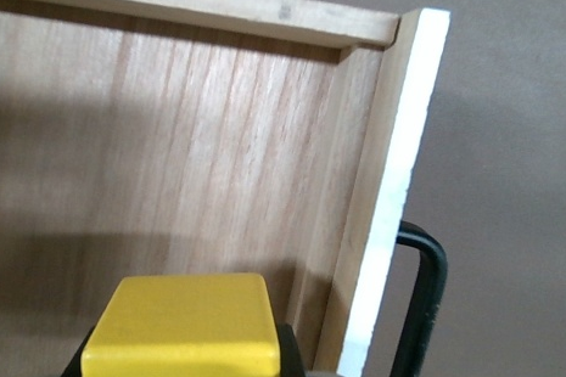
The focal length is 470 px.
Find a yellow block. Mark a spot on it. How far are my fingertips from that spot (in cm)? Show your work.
Where the fingertips would meet: at (191, 347), depth ≈ 16.4 cm
Yellow block: at (179, 359), depth ≈ 11.6 cm
Forward = object depth - fingertip depth = 11.6 - 16.4 = -4.8 cm
Right of the fingertips ≈ 0.0 cm
Down from the fingertips ≈ -1.4 cm
Total distance = √(forward² + right² + down²) = √((-4.8)² + 0.0² + (-1.4)²) = 5.0 cm
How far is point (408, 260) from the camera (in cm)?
33.3
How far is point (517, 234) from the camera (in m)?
0.326
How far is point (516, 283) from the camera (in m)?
0.332
